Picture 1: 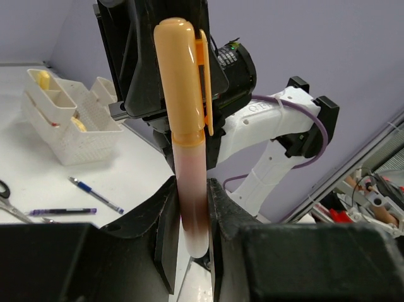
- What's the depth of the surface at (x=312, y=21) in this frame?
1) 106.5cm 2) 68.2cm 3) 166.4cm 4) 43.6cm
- 2
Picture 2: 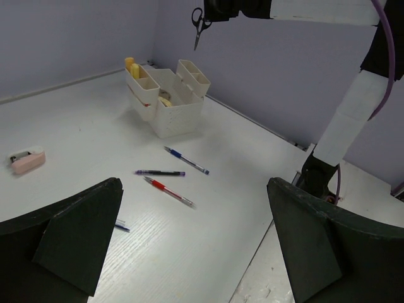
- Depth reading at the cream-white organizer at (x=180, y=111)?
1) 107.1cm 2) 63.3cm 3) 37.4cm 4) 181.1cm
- 2
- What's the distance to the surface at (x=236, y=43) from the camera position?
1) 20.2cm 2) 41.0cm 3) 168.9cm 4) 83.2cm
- 4
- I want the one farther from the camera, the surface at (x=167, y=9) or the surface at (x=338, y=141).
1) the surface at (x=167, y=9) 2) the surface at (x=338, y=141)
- 1
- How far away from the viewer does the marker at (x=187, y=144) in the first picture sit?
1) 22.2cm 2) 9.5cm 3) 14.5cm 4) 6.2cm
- 2
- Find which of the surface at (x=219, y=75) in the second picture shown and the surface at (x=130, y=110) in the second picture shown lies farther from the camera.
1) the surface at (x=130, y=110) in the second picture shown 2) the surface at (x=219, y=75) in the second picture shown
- 2
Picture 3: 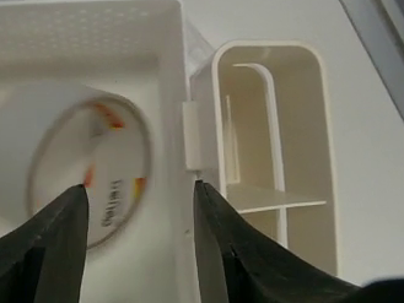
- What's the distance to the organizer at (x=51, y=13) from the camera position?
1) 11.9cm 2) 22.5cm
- 2
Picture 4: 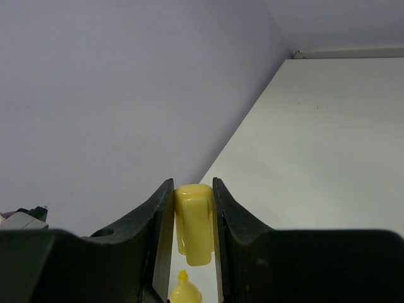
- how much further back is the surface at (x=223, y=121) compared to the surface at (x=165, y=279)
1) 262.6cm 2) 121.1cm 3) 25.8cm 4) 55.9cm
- 4
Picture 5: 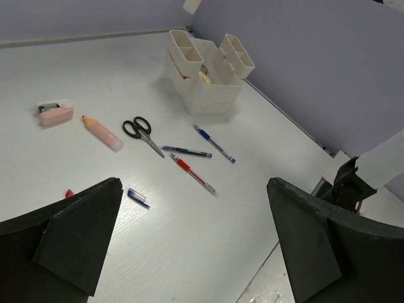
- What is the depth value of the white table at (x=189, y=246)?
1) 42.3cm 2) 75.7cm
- 1
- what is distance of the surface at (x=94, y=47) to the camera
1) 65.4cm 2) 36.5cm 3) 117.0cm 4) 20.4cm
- 1
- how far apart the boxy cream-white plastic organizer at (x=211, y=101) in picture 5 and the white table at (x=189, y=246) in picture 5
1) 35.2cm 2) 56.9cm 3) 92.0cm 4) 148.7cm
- 1
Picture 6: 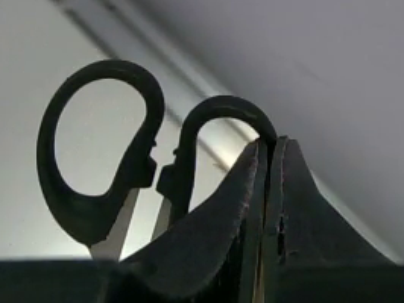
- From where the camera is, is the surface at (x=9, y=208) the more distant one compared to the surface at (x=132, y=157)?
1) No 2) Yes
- 2
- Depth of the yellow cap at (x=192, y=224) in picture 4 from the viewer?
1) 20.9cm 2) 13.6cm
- 2
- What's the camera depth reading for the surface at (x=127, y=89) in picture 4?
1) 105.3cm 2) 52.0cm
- 2
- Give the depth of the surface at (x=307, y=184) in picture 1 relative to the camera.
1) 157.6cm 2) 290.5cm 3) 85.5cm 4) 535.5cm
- 3
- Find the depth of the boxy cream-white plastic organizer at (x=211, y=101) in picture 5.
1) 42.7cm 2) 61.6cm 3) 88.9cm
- 2
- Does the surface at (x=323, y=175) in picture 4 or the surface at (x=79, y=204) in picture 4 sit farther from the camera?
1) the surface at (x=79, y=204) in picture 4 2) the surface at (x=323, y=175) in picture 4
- 1
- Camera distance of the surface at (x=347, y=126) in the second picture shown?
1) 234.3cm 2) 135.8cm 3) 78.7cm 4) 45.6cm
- 4
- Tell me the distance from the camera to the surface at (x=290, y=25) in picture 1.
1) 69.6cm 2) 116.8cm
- 1
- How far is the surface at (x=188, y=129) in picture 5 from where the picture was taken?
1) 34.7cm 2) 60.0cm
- 2
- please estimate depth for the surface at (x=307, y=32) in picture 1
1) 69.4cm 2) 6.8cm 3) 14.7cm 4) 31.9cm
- 1
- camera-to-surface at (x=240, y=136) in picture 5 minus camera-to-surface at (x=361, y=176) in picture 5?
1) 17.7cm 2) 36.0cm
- 1
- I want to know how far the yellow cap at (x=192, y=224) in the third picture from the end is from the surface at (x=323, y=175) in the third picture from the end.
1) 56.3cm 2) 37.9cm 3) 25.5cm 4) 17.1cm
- 2
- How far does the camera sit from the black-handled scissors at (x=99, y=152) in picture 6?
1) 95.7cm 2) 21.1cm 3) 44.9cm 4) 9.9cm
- 3
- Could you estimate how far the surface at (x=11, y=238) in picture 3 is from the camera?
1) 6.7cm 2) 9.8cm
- 2
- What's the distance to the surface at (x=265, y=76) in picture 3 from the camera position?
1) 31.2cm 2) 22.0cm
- 2
